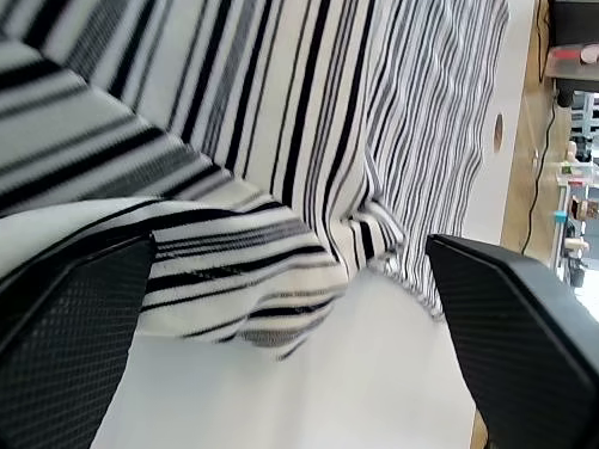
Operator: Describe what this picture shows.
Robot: A black-and-white striped cloth lies bunched on a white tabletop between two dark gripper fingers, with a cluttered floor area visible at the right.
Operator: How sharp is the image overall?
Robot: The image is somewhat soft and blurry, especially in parts of the cloth and the background.
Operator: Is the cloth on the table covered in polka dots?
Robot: No, the cloth has stripes.
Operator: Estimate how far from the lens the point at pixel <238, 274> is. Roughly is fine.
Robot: 12 cm
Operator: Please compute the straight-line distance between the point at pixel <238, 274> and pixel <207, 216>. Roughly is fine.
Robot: 2 cm
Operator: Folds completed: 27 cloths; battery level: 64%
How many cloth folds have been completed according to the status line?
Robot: 27 cloths
